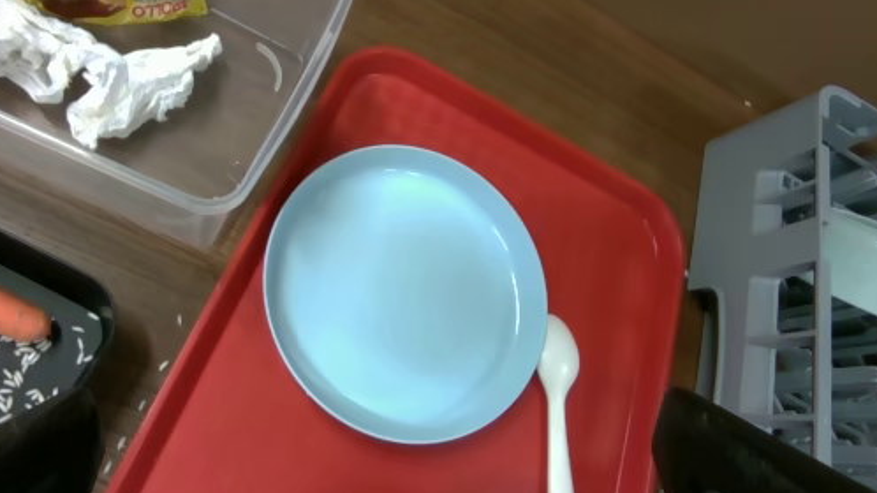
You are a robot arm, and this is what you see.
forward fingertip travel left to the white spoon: 0.22 meters
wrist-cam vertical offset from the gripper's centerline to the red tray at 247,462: 0.18 meters down
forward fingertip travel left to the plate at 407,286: 0.24 meters
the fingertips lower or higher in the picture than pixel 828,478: higher
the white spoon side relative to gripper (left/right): right
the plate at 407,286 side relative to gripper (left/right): right
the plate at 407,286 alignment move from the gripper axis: 0.02 meters right, 0.13 meters down
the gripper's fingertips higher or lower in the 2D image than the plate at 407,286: lower
